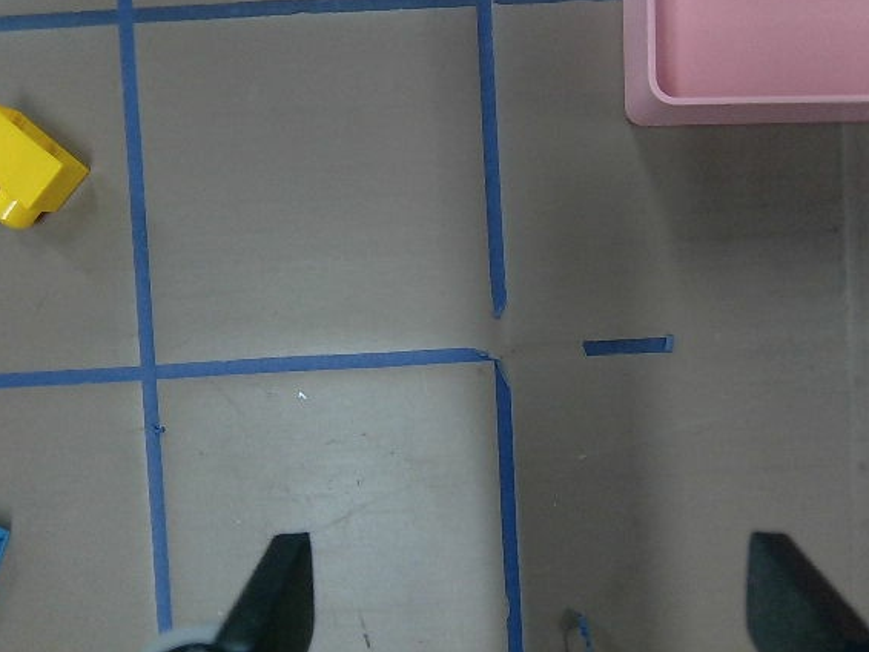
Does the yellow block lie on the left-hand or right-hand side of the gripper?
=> left
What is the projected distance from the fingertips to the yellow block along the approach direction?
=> 297 mm
